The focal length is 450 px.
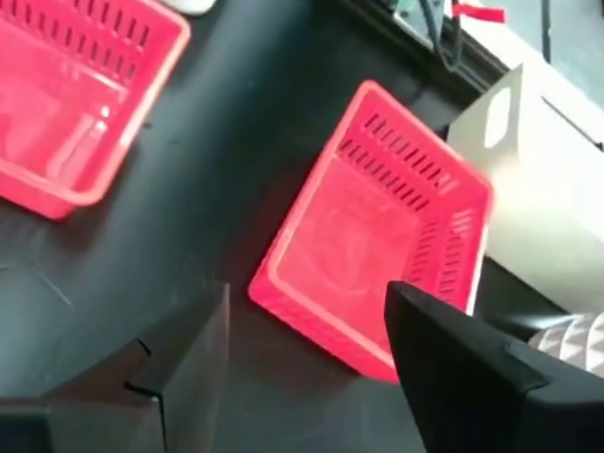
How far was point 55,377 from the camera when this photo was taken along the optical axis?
18.0cm

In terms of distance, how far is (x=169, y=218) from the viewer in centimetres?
23.2

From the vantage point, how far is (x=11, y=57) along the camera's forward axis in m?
0.216

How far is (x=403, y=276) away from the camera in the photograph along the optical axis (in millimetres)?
299

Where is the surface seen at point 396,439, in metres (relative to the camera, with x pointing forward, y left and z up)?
(0.256, -0.054, -0.121)

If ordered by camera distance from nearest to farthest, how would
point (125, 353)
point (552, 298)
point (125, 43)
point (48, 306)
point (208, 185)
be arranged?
point (125, 353) → point (48, 306) → point (125, 43) → point (208, 185) → point (552, 298)

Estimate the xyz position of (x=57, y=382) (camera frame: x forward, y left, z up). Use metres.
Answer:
(0.179, 0.102, -0.065)

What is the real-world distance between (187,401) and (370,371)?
0.622 ft

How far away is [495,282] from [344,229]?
0.143 metres

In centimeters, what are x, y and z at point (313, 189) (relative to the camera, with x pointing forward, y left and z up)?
(21.5, -0.5, 1.8)

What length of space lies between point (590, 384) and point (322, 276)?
20.5cm

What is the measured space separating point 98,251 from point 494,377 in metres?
0.187

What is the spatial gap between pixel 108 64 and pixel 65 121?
1.56 inches

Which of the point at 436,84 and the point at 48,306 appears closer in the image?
the point at 48,306

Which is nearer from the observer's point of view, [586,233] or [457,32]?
[586,233]

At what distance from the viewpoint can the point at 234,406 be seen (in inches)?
8.45

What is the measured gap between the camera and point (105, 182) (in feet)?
0.538

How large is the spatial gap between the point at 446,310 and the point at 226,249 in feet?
0.546

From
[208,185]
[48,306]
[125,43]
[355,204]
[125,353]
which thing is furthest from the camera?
[355,204]

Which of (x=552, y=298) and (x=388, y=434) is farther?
(x=552, y=298)

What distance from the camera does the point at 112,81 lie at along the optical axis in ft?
0.784

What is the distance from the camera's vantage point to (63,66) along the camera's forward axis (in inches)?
8.98

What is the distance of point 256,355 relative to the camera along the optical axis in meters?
0.230
